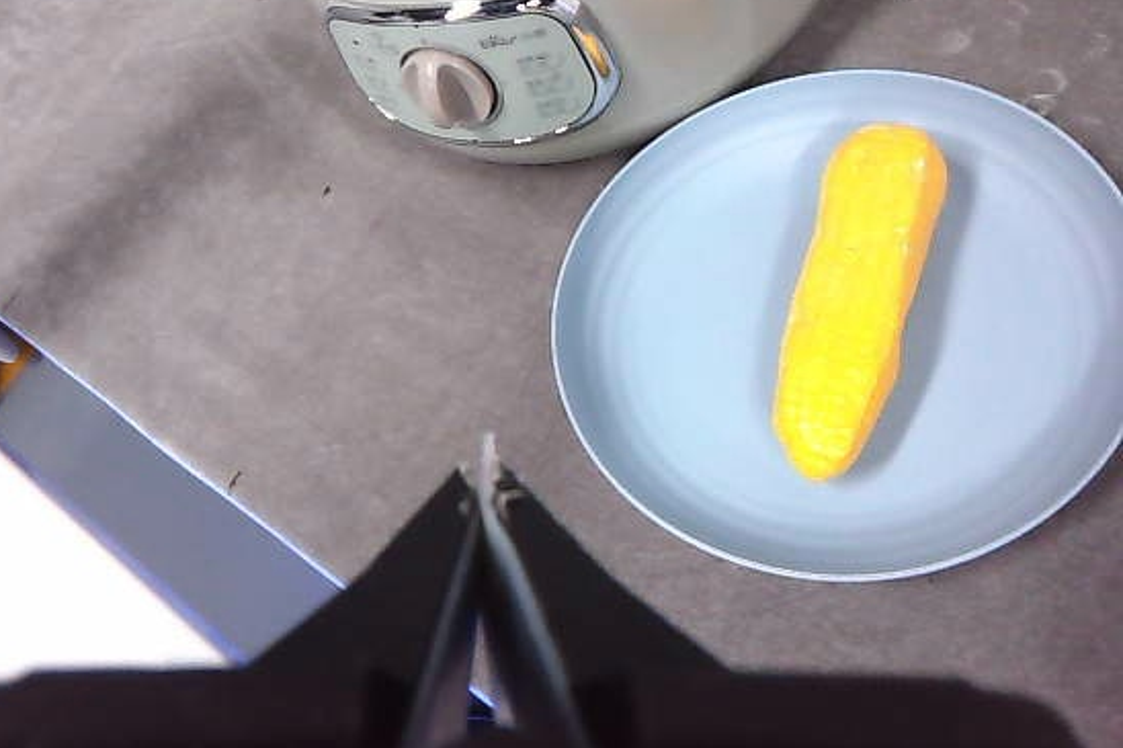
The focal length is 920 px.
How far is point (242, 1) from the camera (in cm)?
59.5
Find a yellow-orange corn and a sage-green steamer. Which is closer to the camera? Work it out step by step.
Yellow-orange corn: at (861, 300), depth ≈ 30.8 cm
Sage-green steamer: at (714, 7), depth ≈ 34.9 cm
Depths: 30.8 < 34.9
Closer: yellow-orange corn
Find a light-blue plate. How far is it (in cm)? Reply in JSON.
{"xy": [673, 337], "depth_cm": 36.4}
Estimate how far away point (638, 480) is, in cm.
33.2
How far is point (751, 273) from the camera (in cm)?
36.5
